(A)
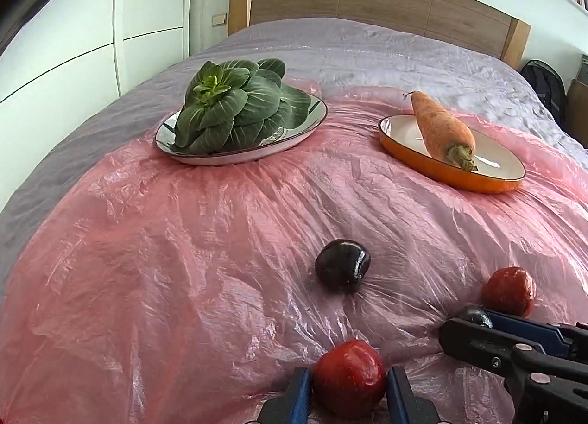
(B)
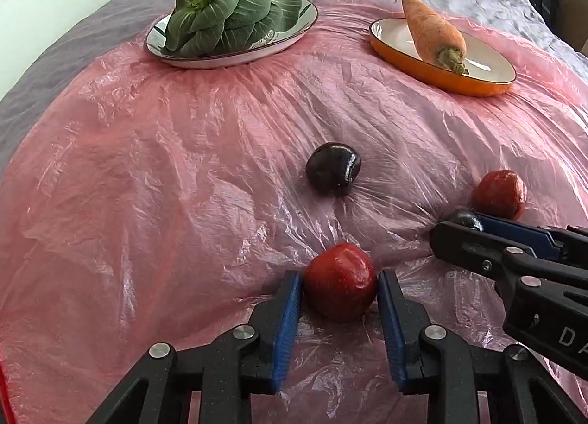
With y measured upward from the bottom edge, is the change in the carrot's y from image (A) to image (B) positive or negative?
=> Positive
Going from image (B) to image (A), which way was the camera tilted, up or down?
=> Up
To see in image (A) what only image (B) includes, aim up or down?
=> Down
